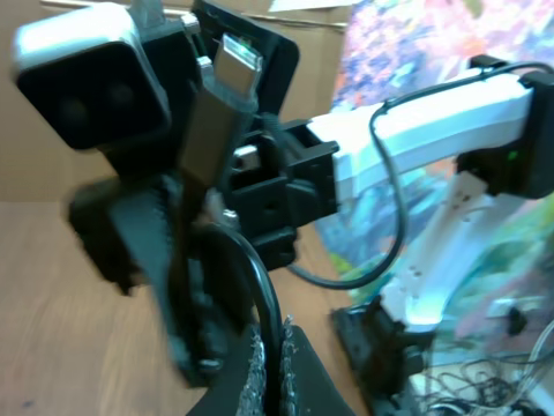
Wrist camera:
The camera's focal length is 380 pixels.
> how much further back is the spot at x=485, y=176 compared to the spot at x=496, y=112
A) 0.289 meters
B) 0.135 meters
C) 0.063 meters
C
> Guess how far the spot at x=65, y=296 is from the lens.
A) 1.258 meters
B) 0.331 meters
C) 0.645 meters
C
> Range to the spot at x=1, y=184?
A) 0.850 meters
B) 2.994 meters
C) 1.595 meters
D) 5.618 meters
A
